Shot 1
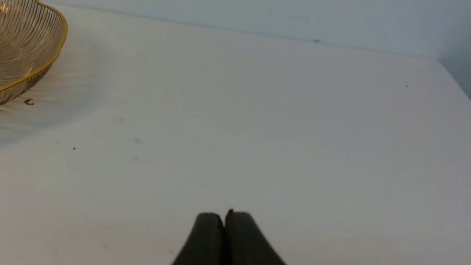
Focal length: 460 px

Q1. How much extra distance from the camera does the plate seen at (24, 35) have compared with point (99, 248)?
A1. My estimate is 17.5 cm.

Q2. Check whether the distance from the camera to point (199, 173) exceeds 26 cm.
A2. Yep

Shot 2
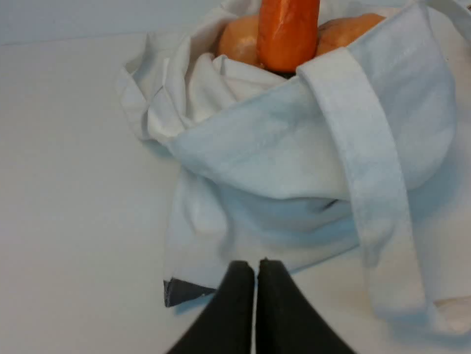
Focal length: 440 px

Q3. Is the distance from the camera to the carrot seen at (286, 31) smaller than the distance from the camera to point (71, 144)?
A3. Yep

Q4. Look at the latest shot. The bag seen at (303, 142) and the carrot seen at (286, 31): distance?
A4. I get 8.0 cm.

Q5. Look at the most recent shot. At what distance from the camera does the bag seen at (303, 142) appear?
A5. Roughly 24.4 cm.

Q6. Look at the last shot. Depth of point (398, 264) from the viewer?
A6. 20.4 cm.

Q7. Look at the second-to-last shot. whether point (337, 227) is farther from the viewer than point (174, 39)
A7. Nope

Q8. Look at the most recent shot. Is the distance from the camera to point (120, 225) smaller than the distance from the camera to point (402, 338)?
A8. Nope

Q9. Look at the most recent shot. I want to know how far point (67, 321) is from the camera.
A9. Somewhere near 27.0 cm.

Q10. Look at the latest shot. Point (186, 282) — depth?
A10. 27.2 cm, roughly.

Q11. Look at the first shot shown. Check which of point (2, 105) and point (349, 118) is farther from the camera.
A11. It's point (349, 118).

